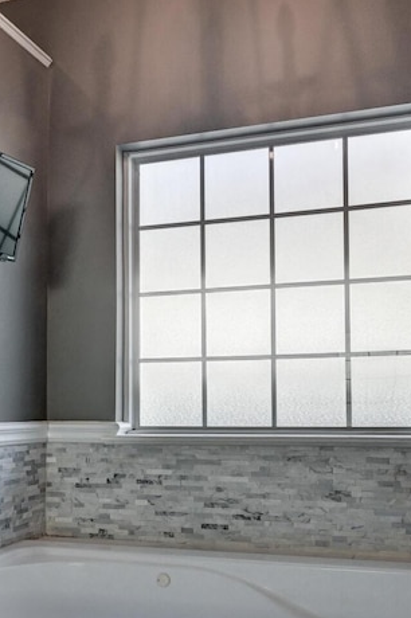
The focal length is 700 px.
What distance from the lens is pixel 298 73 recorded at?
270 cm

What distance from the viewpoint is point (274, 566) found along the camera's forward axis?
2280mm

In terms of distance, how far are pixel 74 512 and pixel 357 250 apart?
1.53 m

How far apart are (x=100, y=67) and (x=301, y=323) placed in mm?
1373

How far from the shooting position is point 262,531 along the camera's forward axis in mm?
2510

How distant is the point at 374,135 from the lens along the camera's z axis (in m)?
2.69

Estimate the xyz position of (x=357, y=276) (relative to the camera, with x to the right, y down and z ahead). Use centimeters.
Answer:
(57, -12, 264)

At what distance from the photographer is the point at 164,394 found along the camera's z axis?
2.84 m

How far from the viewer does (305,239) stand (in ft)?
8.95

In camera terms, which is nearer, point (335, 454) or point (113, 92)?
point (335, 454)

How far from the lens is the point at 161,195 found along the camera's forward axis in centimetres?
295

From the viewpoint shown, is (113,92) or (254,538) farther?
(113,92)

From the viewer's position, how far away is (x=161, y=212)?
9.65ft

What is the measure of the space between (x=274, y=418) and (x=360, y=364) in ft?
1.26

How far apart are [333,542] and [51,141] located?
2.01 m

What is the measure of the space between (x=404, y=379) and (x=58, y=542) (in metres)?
1.46

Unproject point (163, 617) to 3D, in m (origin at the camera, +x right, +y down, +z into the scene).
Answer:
(-0.15, 1.06, 2.31)

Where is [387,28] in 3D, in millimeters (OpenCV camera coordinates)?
(652, -1000, 2618)

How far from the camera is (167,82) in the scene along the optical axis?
288 cm

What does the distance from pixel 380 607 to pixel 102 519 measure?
1.13 m
